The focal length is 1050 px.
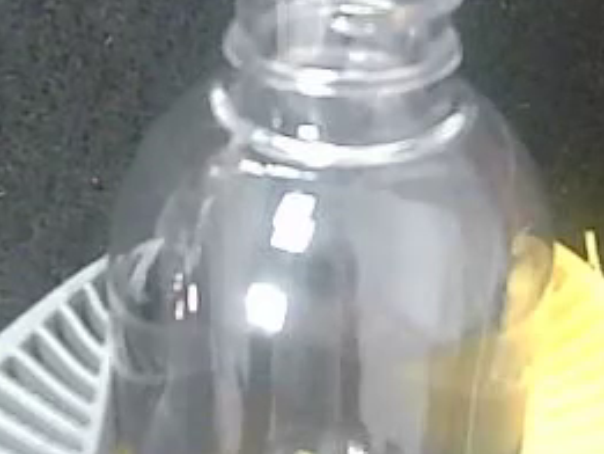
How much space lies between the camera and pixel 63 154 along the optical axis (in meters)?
0.18

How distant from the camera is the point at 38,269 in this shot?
7.15 inches

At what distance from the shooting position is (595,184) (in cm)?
17.4

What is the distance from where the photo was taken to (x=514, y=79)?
17.3 centimetres

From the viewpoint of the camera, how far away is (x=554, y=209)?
17.5 centimetres

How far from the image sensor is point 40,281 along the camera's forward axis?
0.18 meters

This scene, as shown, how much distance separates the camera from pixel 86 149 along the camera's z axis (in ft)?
0.58

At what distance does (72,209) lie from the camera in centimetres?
18.0

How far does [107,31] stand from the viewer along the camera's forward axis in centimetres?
17.5

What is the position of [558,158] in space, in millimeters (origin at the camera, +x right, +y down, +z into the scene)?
(43, -11, 174)
